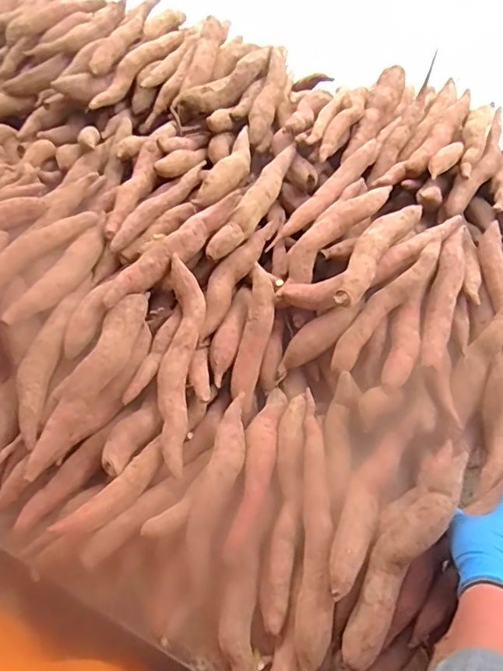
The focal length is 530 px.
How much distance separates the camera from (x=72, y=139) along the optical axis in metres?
0.86

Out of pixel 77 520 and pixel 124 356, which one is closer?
pixel 77 520

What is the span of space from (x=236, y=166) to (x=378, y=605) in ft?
1.84

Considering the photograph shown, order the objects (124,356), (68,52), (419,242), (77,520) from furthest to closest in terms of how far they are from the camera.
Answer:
(68,52) → (419,242) → (124,356) → (77,520)

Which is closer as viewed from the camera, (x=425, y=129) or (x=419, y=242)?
(x=419, y=242)

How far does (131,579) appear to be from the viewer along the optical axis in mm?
551

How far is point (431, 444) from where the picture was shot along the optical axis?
0.58 metres

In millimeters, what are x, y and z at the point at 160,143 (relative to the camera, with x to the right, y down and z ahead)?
(-135, -285, 783)

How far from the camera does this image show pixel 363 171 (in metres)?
0.77

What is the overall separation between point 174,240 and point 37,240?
174mm

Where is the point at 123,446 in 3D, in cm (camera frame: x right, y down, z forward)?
(-14.2, 12.3, 58.7)

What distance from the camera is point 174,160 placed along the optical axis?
0.78 meters

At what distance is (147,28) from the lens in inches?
36.52

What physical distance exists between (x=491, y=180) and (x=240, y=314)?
0.41 m

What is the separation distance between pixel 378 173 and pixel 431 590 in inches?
21.73

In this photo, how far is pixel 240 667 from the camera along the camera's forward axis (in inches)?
20.19

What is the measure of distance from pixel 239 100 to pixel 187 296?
404mm

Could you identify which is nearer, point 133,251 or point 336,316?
point 336,316

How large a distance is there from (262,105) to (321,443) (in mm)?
539

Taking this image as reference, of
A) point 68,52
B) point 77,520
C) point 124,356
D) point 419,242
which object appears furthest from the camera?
point 68,52

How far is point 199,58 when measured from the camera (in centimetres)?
86.5

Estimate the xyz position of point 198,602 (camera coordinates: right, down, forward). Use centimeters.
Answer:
(-5.4, 26.9, 53.0)

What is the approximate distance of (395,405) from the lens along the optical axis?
0.59 meters
